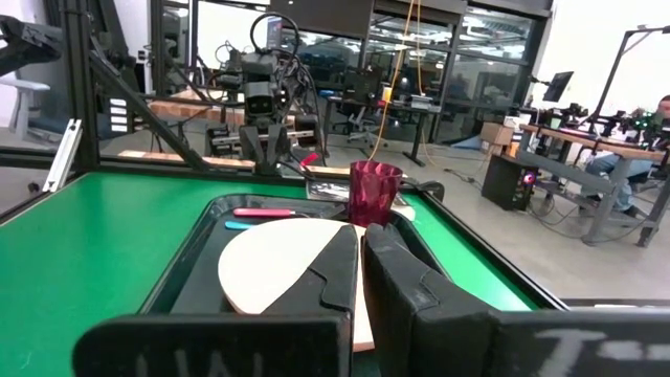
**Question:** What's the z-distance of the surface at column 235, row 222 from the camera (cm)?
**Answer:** It's 54 centimetres away.

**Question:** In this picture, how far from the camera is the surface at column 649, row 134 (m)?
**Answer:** Close to 2.63 metres.

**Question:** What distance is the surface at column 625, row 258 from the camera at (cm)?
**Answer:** About 254 centimetres from the camera.

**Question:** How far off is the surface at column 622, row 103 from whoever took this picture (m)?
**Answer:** It's 3.12 metres away.

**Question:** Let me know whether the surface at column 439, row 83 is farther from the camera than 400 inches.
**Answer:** No

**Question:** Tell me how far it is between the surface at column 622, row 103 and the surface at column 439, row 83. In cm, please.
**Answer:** My estimate is 204 centimetres.

